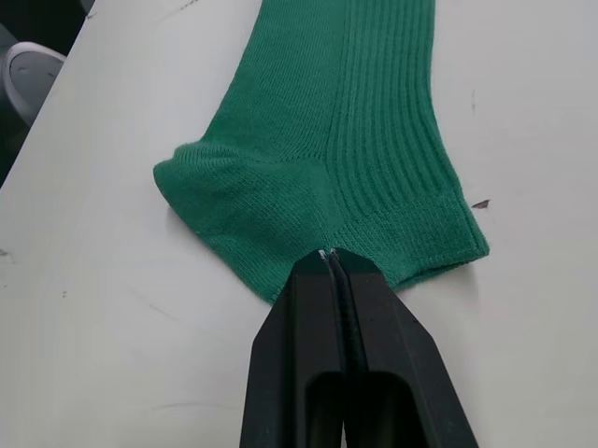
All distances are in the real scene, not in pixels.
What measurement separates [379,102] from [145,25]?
111mm

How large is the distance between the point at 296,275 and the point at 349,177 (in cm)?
5.3

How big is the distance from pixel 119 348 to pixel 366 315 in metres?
0.078

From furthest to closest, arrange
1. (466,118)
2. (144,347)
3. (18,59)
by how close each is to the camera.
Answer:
(18,59) > (466,118) > (144,347)

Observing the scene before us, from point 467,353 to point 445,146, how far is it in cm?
7.1

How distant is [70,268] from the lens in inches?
4.53

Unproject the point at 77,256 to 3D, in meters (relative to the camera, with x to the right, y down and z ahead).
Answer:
(-0.071, 0.011, 0.117)

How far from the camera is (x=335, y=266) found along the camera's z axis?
0.084 metres

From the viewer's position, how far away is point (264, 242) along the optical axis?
109mm

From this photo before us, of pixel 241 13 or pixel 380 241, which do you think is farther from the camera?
pixel 241 13

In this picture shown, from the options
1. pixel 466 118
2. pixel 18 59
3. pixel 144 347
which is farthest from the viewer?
pixel 18 59

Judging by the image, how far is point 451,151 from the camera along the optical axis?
5.19 inches

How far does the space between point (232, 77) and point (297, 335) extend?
11.8 cm

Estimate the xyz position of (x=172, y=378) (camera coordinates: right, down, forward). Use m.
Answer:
(-0.035, 0.044, 0.103)

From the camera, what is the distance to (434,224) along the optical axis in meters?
0.113

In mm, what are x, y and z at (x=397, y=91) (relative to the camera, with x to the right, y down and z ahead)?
(39, -50, 141)

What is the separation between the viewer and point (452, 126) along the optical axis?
0.138 meters

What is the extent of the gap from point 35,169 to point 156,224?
5.2 centimetres

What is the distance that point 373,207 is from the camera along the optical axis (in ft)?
0.375

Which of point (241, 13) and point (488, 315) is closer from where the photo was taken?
point (488, 315)

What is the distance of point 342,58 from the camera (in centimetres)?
14.8

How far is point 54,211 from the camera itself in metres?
0.123

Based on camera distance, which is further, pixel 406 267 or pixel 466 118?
pixel 466 118
